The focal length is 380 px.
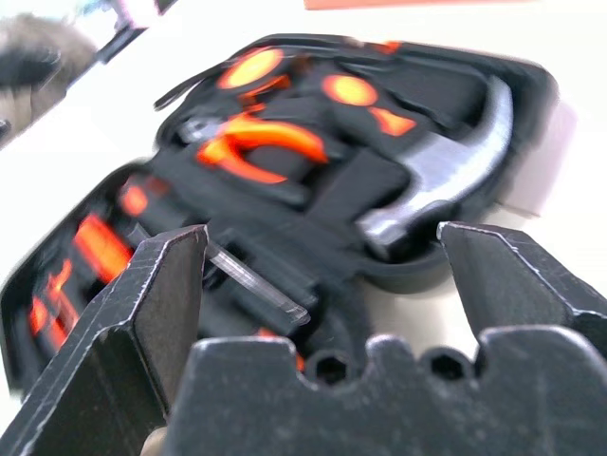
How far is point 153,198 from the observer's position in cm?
24.6

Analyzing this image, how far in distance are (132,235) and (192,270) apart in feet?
0.56

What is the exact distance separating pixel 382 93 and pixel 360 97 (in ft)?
0.04

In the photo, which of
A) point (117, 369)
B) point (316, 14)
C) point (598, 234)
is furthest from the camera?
point (316, 14)

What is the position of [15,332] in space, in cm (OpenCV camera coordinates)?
(-17.6, 6.6, 22.6)

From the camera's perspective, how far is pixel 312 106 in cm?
23.9

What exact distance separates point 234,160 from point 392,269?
0.400 feet

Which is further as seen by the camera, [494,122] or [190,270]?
[494,122]

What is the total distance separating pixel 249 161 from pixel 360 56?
0.332 feet

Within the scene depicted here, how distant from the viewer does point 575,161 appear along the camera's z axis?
0.19 m

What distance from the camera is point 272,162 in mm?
227

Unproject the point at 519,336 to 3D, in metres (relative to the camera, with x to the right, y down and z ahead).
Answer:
(0.030, 0.015, 0.050)

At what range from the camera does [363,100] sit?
216 millimetres

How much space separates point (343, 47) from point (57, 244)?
9.75 inches

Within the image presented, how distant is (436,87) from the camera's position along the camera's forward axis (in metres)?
0.21

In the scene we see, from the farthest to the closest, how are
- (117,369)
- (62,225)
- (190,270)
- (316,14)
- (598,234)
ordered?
(316,14), (62,225), (598,234), (190,270), (117,369)

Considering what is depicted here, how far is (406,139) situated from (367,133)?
0.083 ft

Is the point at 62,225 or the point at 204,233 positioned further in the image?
the point at 62,225

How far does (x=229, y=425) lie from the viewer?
0.04 meters

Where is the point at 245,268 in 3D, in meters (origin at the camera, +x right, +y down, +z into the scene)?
(-0.029, 0.022, 0.193)

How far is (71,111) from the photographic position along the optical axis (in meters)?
0.52

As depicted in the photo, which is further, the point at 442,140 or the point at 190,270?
the point at 442,140

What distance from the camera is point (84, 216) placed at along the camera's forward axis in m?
0.27
